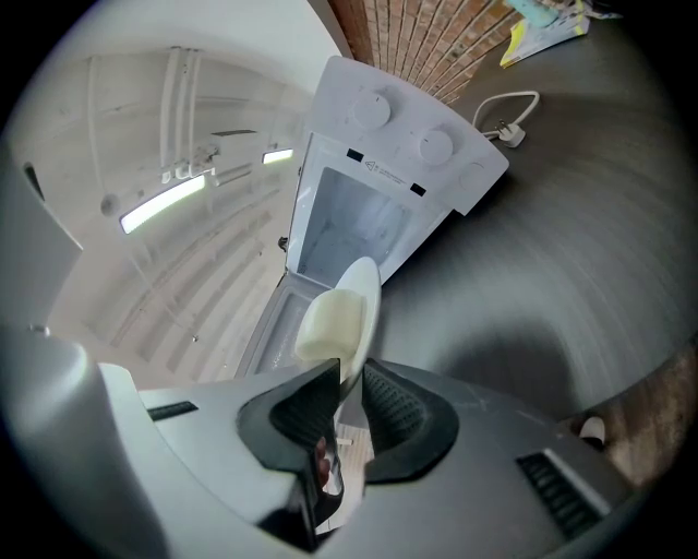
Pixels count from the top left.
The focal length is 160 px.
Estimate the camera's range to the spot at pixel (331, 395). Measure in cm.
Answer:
Looks like 9.4 centimetres.
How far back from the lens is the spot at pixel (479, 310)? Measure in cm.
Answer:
Looks like 15.1 centimetres.
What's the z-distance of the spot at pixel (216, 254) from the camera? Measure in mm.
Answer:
I'd estimate 3167 millimetres.
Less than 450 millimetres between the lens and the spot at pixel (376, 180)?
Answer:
Yes
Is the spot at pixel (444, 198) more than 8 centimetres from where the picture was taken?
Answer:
Yes
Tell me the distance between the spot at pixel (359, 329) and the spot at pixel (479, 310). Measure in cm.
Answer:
It's about 13.7 centimetres.
